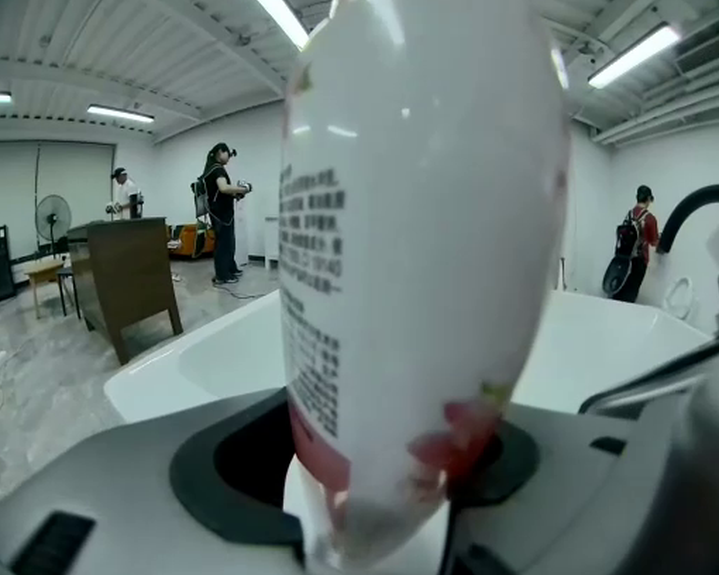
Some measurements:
What's the distance from my viewpoint to the point at (x=230, y=145), in feet?
=> 10.2 ft
What depth does the camera see the point at (x=222, y=107) at, in feet?
=> 9.1 ft
What is the direct line distance between the point at (x=222, y=107) and the point at (x=203, y=162), in feet?
=> 3.7 ft
How far away from the viewer does the point at (x=214, y=134) sit, in feet?
=> 10.1 ft
Is the point at (x=226, y=376) nearer the camera than the point at (x=186, y=198), or is it the reverse?
=> The point at (x=226, y=376)
